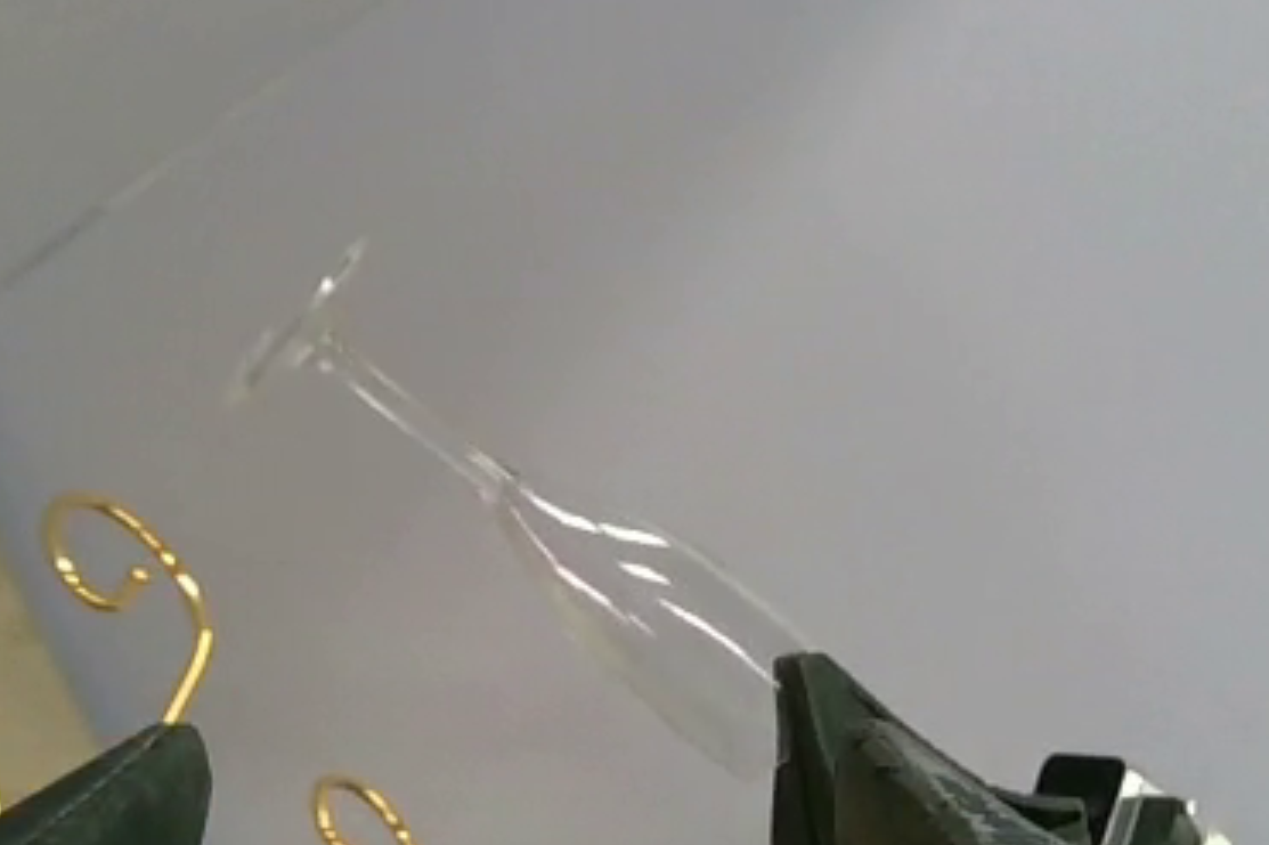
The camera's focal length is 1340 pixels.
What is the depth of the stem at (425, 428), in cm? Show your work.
Real size ≈ 16.2 cm
Edge pixels: (315, 341), (506, 492)
Size in the image = √((506 − 315)² + (492 − 341)²) = 243 px
Distance = focal length × real size ÷ size in the image = 1340 × 16.2 ÷ 243 = 89.3 cm
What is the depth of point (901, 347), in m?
0.780
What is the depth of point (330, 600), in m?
0.859
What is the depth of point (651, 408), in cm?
81.3
